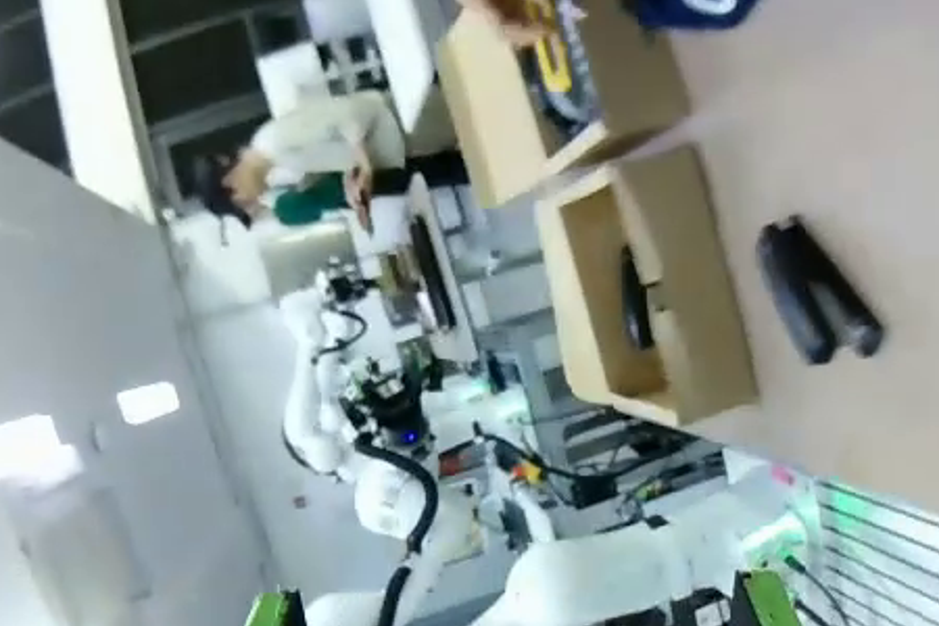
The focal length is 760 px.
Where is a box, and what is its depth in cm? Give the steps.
Pixel: (649, 205)
Opposite edges: (608, 165), (673, 427)
Size in pixels = √((673 - 608)² + (427 - 165)²) = 270 px
True size ≈ 24.3 cm
Distance = focal length · true size / size in pixels = 760 · 24.3 / 270 = 68.4 cm
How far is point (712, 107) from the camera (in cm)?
57.9
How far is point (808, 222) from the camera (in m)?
0.509
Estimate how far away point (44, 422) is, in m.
2.795
